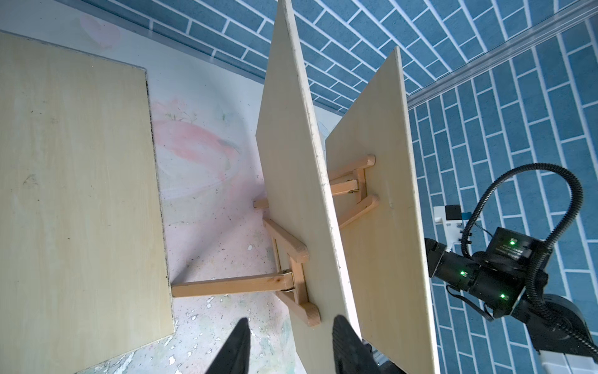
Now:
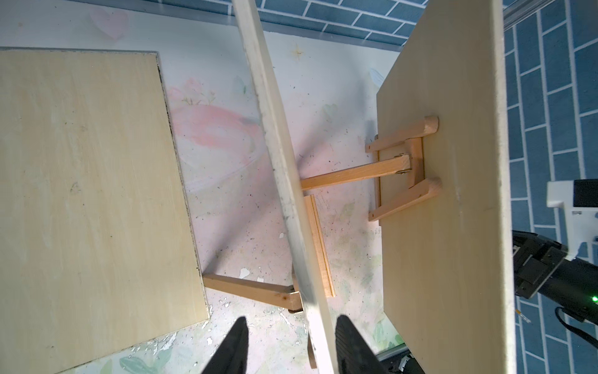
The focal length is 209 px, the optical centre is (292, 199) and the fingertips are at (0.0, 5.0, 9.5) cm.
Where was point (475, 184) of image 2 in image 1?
[400, 194]
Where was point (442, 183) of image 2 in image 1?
[379, 197]
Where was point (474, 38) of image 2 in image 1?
[395, 110]
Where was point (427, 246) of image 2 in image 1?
[372, 243]
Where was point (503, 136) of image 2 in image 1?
[412, 165]
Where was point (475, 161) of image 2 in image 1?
[399, 181]
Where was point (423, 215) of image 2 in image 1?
[367, 222]
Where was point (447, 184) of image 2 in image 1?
[382, 197]
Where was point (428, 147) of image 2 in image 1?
[368, 175]
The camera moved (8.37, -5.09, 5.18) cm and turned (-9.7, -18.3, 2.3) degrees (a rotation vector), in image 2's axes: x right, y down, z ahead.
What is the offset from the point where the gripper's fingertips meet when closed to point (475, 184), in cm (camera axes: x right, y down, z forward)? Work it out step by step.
In image 1: (400, 194)
Lens distortion: small
Without the rotation = (400, 194) rotated by (9.7, 18.3, -2.3) degrees = (509, 144)
Parallax in y = 144 - 184 = -40 px
Pixels from centre = 144 - 199 = -55 px
Depth = (focal length · move down - pixels from centre · move ahead) / parallax = (209 · (-5.09) - (-55) · 5.18) / (-40) = (-1063.81 - (-284.9)) / (-40) = -778.91 / (-40) = 19.5 cm
Right of the camera = (x - centre x) · depth / focal length = (475 - 292) · 19.5 / 209 = 17.1 cm
Down from the camera = (y - centre y) · depth / focal length = (184 - 199) · 19.5 / 209 = -1.4 cm
Offset = (right, down, depth) - fingertips = (17.1, -1.4, 19.5) - (0.0, 5.0, 9.5) = (17.1, -6.4, 10.0) cm
Is that point where the fingertips would close? no
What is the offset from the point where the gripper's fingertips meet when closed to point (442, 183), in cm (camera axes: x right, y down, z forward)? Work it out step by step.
In image 1: (379, 197)
Lens distortion: small
Without the rotation = (379, 197) rotated by (9.7, 18.3, -2.3) degrees = (475, 150)
Parallax in x = 475 - 442 = 33 px
Pixels from centre = 475 - 292 = 183 px
Depth = (focal length · move right - pixels from centre · move ahead) / parallax = (209 · 8.37 - 183 · 5.18) / 33 = (1749.33 - 947.94) / 33 = 801.39 / 33 = 24.3 cm
Right of the camera = (x - centre x) · depth / focal length = (442 - 292) · 24.3 / 209 = 17.4 cm
Down from the camera = (y - centre y) · depth / focal length = (183 - 199) · 24.3 / 209 = -1.9 cm
Offset = (right, down, depth) - fingertips = (17.4, -1.9, 24.3) - (0.0, 5.0, 9.5) = (17.4, -6.9, 14.8) cm
Is that point where the fingertips would close? no
